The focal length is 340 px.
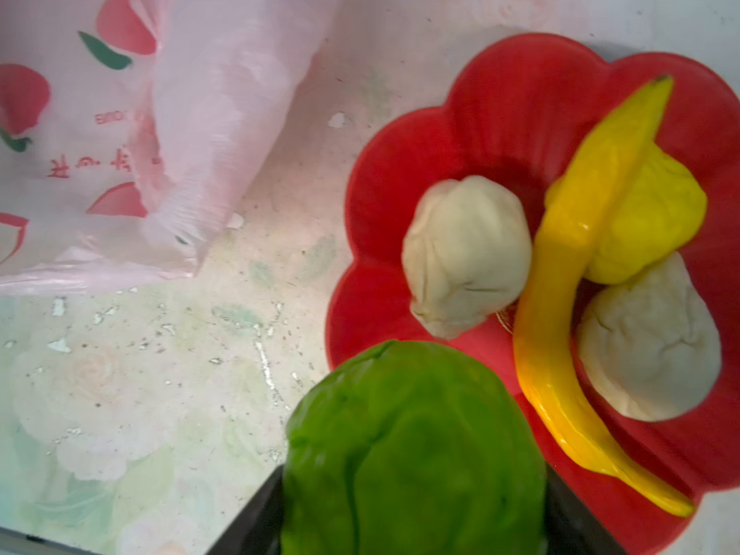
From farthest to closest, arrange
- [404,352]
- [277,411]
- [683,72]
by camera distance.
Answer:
1. [277,411]
2. [683,72]
3. [404,352]

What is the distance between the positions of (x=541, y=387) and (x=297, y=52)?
18.1cm

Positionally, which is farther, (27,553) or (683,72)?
(27,553)

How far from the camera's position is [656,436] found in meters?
0.17

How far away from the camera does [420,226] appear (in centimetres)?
16.6

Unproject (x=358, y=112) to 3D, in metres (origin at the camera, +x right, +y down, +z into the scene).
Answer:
(-0.006, -0.104, 0.233)

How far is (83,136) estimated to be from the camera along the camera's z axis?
0.26m

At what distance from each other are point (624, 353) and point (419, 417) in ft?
0.48

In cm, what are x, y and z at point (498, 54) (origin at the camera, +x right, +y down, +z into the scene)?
(6.8, -10.9, 17.2)

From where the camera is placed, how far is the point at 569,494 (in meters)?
0.07

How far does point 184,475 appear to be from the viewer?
245 mm

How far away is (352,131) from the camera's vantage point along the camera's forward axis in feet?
0.76

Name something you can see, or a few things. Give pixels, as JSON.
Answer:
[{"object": "green ball", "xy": [411, 456]}]

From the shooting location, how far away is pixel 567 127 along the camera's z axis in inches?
7.47

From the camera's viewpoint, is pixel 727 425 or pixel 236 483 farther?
pixel 236 483

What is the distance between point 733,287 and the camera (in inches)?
6.72

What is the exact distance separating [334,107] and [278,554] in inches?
9.02

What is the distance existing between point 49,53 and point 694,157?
0.41 meters
